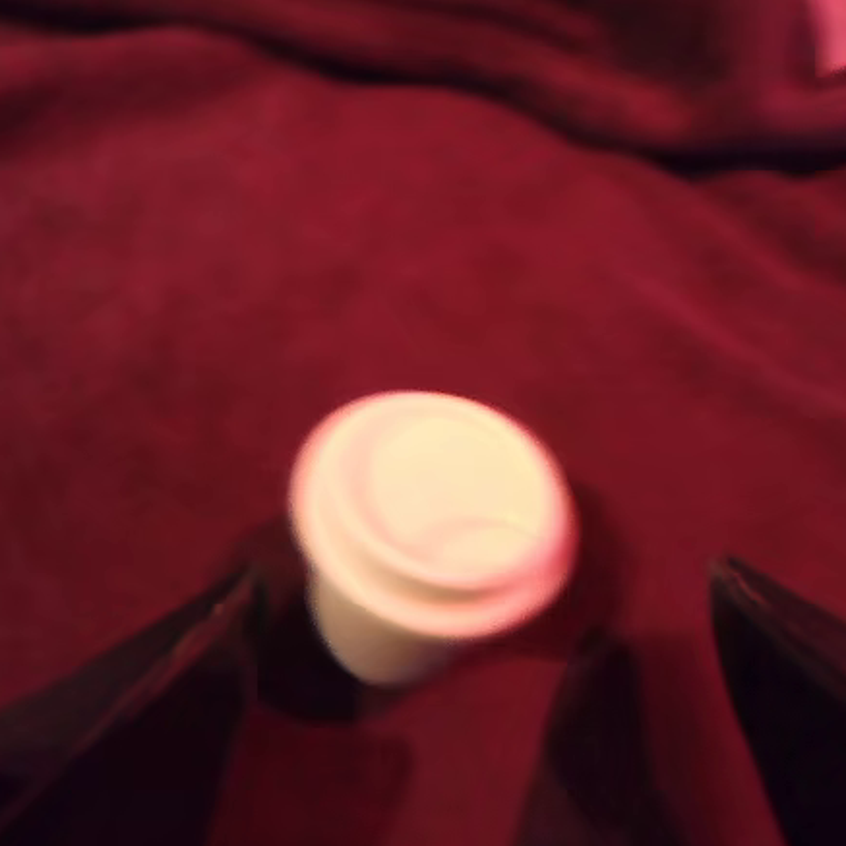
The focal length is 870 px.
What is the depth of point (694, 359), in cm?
19.5
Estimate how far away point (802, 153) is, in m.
0.239
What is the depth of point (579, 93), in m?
0.235
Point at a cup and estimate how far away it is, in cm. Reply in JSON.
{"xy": [428, 504], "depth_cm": 10.8}
